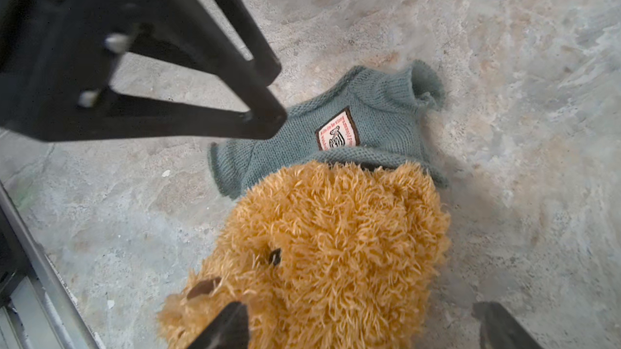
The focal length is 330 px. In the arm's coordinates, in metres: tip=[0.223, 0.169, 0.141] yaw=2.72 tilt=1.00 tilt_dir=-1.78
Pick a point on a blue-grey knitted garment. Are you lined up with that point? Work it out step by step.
Blue-grey knitted garment: at (385, 101)
Going straight down, the gripper lands at: (393, 322)
Error right in the image ≈ -0.005 m
Error up in the image ≈ 0.125 m
Image right, in the arm's axes = (cos(yaw), sin(yaw)) = (cos(2.72), sin(2.72)) = (-0.912, 0.409)
Image up, in the arm's axes = (-sin(yaw), cos(yaw)) = (-0.409, -0.912)
Move = error right * image right + error up * image up = -0.005 * (-0.912, 0.409) + 0.125 * (-0.409, -0.912) = (-0.047, -0.116) m
Target = tip + move = (0.223, 0.169) + (-0.047, -0.116) = (0.176, 0.053) m
Length of the move = sqrt((-0.047)^2 + (-0.116)^2) = 0.125 m
Lined up (within 0.02 m)? 0.125 >= 0.02, so no
